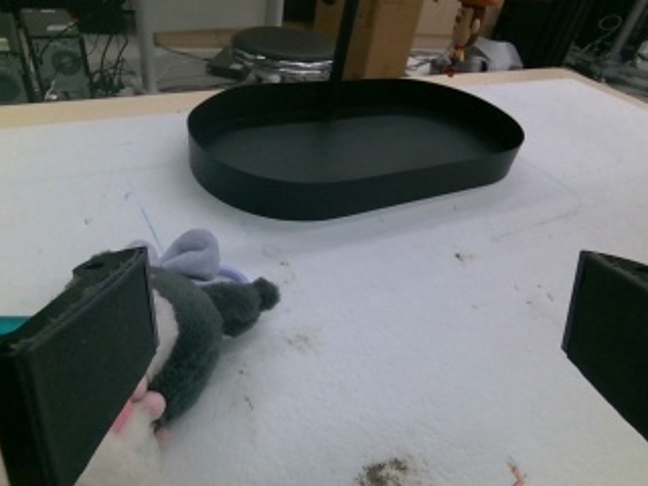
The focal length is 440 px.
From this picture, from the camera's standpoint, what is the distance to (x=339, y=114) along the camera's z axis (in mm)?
422

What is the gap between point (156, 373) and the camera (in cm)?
14.7

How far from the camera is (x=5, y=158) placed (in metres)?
0.298

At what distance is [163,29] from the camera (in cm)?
164.3

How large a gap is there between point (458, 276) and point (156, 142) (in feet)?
0.812

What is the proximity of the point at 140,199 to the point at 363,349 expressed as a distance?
0.573 ft

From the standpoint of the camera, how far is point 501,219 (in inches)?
13.11

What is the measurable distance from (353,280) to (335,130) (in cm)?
19.2

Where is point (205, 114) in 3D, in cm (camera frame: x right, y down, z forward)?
(-9.3, -10.1, 34.2)

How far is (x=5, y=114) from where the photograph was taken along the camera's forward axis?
1.250 feet

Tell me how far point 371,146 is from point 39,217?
259mm

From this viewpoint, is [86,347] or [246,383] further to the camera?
[246,383]

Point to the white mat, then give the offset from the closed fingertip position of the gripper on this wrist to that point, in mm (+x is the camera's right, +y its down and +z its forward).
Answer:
[412,304], offset (42, 27, 136)

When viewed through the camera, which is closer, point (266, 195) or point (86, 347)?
point (86, 347)

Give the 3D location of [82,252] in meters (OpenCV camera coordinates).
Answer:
(-0.135, 0.005, 0.242)

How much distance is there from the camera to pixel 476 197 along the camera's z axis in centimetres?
35.2

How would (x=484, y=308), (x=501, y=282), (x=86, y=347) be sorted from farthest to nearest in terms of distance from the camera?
(x=501, y=282) → (x=484, y=308) → (x=86, y=347)

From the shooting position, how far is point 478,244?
0.304 metres
